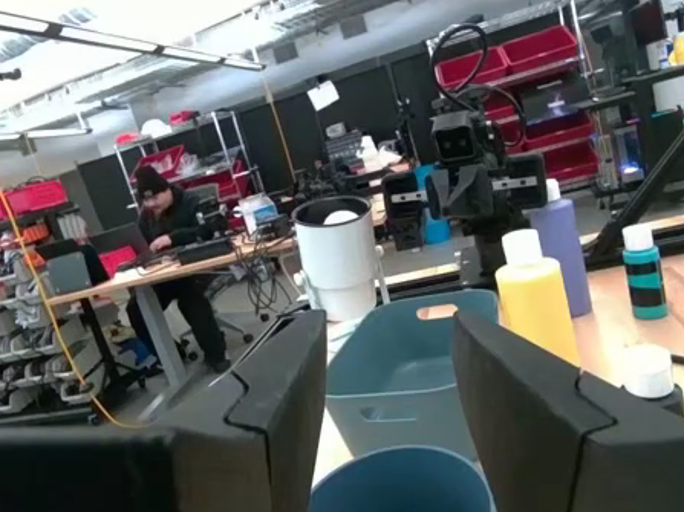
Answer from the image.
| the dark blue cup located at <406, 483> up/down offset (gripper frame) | down: 134mm |
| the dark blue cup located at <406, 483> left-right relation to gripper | right |
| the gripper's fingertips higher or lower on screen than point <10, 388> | higher |
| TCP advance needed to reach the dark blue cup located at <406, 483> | 91mm |
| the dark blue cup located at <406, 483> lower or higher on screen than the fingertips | lower |
